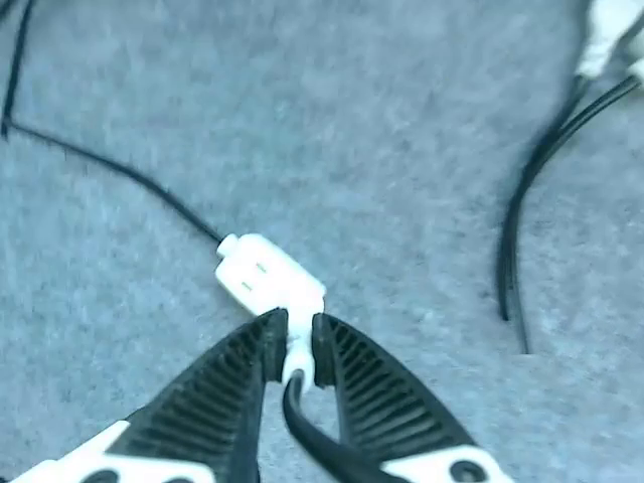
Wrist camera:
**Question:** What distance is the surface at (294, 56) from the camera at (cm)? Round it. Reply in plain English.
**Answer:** The camera is separated from the surface at (294, 56) by 23 cm.

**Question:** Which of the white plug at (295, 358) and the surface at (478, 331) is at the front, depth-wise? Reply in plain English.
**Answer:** Between the surface at (478, 331) and the white plug at (295, 358), the nearer to the camera turns out to be the white plug at (295, 358).

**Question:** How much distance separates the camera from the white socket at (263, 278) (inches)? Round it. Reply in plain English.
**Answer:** The camera is separated from the white socket at (263, 278) by 9 in.

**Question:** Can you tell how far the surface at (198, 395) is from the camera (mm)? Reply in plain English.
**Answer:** The estimated depth of the surface at (198, 395) from the camera is 92 mm.

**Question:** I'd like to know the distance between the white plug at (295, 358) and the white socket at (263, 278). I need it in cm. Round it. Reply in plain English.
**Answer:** The Euclidean distance from the white plug at (295, 358) to the white socket at (263, 278) measures 10 cm.

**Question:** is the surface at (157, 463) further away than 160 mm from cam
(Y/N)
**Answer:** N

